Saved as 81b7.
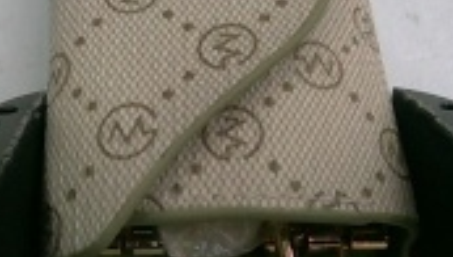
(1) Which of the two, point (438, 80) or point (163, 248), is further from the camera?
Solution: point (438, 80)
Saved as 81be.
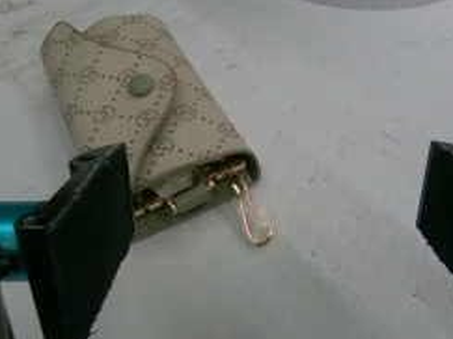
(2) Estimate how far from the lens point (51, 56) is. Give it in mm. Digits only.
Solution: 182
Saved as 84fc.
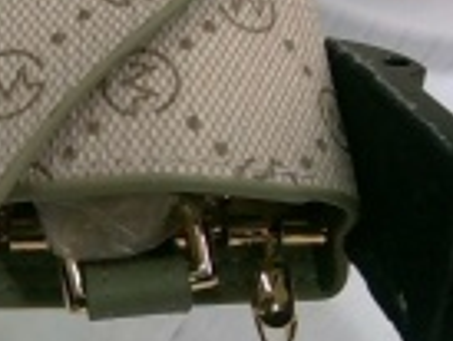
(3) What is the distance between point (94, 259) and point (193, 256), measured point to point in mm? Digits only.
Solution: 13
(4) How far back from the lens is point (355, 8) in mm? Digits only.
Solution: 231
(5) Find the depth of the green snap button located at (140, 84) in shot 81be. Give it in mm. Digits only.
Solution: 155
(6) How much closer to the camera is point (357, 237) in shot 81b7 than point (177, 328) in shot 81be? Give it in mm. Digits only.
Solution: 48
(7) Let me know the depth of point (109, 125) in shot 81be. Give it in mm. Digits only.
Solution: 150
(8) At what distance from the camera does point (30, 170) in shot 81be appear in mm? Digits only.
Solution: 174
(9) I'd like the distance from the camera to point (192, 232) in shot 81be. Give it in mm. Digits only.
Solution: 155
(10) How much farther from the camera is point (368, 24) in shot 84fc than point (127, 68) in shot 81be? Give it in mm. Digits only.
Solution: 68
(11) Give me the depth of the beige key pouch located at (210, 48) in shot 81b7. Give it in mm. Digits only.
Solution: 86
